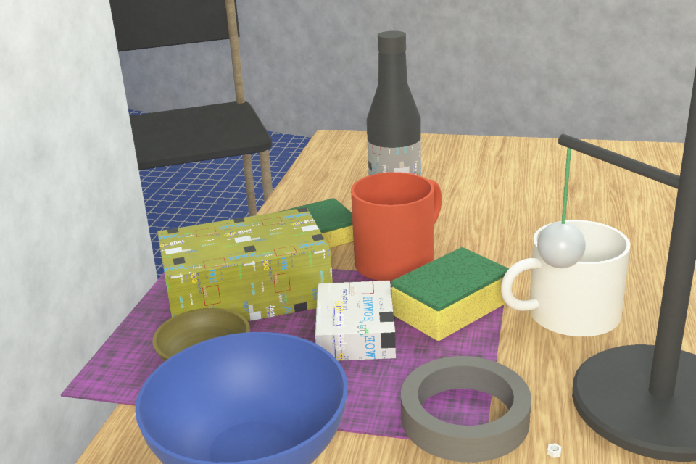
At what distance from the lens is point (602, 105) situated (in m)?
3.040

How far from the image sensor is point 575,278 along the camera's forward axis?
0.750m

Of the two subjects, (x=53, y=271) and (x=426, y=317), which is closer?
(x=426, y=317)

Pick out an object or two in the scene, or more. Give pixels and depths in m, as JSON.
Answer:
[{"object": "sponge", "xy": [448, 293], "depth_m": 0.776}]

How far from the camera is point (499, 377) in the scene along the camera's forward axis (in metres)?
0.687

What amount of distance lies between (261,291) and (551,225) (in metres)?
0.283

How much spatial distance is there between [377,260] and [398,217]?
56 millimetres

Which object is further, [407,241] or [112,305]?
[112,305]

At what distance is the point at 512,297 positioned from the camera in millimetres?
779

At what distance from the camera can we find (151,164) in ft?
7.715

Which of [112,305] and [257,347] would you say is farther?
[112,305]

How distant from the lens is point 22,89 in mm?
1094

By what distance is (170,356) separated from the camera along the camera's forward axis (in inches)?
29.95

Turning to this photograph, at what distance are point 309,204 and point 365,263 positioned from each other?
0.144 metres

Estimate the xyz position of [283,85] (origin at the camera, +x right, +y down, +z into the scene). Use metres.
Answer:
(-0.286, -0.647, 3.690)

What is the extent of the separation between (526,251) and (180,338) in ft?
1.277

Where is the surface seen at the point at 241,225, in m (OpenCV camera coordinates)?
(-0.110, -0.007, 0.864)

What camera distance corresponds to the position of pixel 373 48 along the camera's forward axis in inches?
133.67
